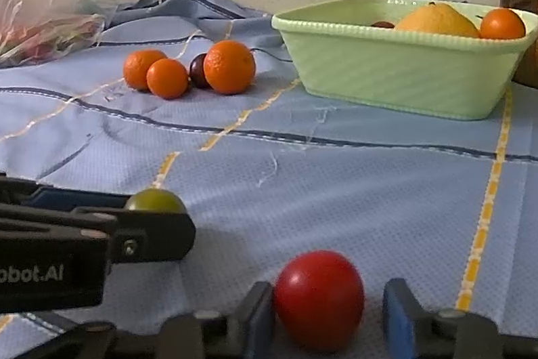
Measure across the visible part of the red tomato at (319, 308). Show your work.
Actual span ~ 3.0 cm
Endpoints: (319, 250), (319, 353)
Apparent span = 353 - 250 = 103 px
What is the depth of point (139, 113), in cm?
33.1
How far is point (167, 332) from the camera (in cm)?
8.7
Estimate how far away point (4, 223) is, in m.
0.103
